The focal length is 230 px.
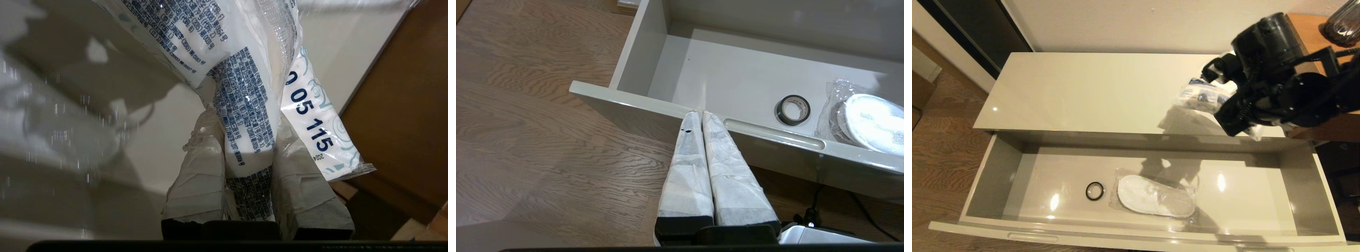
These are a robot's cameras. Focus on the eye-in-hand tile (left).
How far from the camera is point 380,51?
32.0 cm

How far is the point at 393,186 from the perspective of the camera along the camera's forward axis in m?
0.246

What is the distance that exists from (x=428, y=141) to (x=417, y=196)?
0.060 metres

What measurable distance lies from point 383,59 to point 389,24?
4.8 centimetres

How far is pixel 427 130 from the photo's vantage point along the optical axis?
24.0 cm

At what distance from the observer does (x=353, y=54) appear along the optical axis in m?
0.300

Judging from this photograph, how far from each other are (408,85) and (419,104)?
0.032 meters

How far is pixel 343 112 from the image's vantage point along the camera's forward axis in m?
0.337

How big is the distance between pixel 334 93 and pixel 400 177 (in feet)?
0.423

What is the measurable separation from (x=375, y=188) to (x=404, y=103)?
0.110 meters

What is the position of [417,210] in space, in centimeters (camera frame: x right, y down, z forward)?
(19.6, 8.6, 22.2)

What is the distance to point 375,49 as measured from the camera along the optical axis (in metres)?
0.315

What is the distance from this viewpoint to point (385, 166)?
261mm

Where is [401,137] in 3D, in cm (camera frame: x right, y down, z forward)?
(21.0, 1.4, 25.8)

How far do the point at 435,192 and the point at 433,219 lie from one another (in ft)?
0.086

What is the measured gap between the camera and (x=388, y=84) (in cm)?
29.7

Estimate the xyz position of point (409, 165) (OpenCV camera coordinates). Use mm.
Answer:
(204, 44, 242)

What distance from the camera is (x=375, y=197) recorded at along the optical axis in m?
0.260
